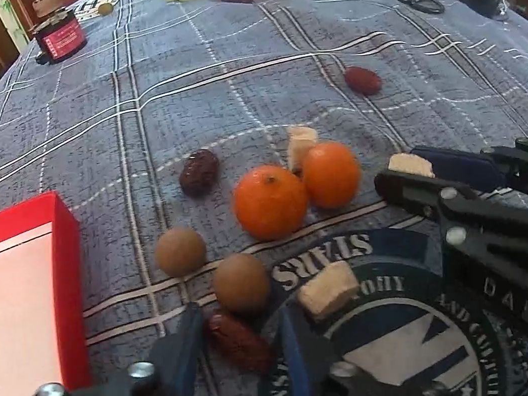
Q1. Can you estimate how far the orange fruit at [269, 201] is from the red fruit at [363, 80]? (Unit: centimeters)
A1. 13.1 cm

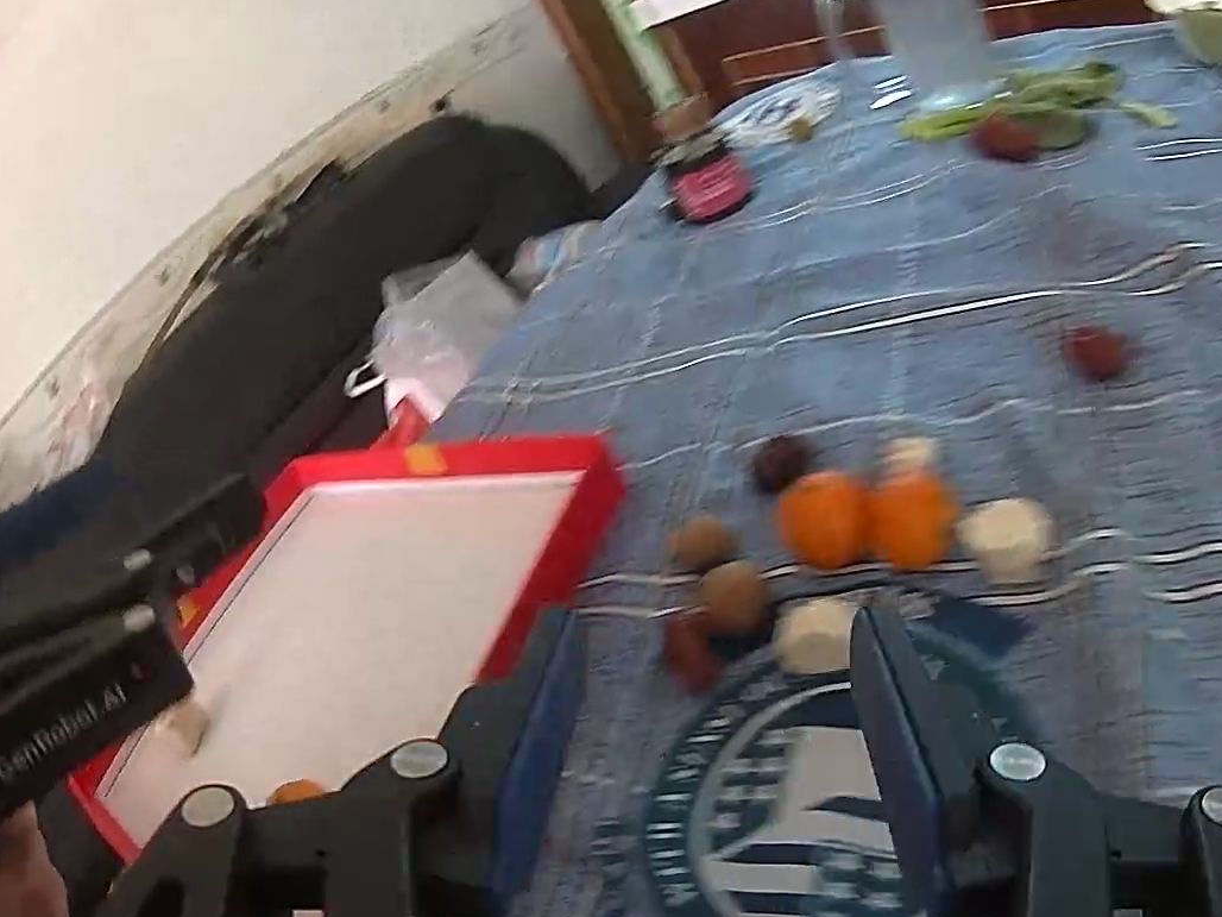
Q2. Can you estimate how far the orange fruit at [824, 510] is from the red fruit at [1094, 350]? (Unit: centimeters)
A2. 12.6 cm

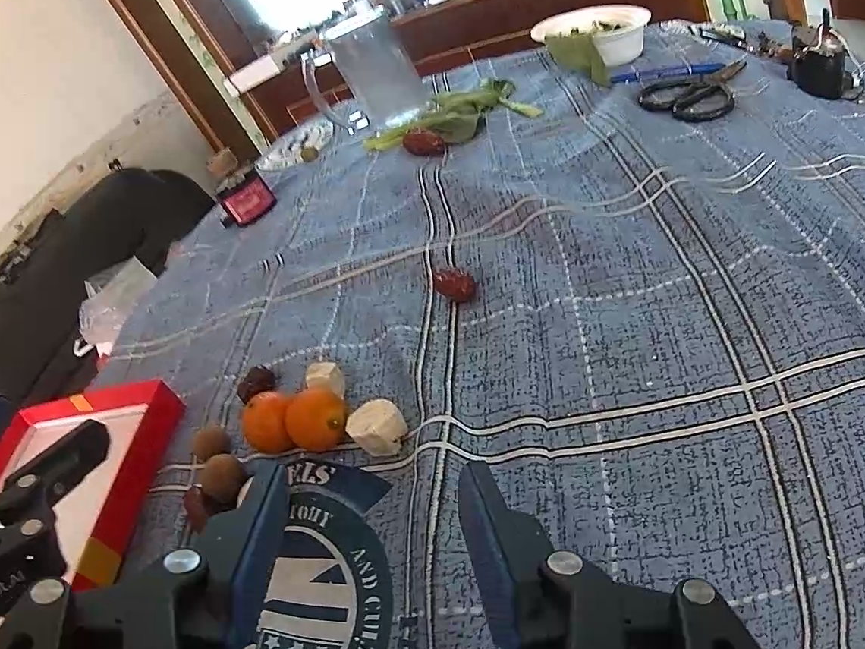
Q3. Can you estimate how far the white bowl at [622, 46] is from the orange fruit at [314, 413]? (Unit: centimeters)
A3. 48.3 cm

